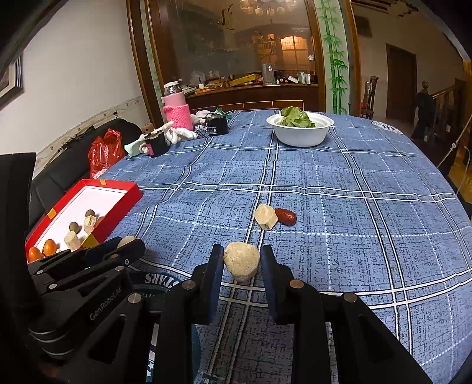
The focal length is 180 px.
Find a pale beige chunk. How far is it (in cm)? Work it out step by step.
Pixel: (241, 258)
Endpoints: (236, 280), (245, 243)
Span in the image = sqrt((245 - 236)^2 + (280 - 243)^2) = 38 px
Physical span: about 2.6 cm
Depth = focal length * physical span / span in the image = 180 * 2.6 / 38 = 12.3 cm
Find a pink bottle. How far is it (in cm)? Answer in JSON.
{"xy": [176, 110], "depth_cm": 48.6}
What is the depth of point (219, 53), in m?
1.09
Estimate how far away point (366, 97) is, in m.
1.69
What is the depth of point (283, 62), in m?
0.99
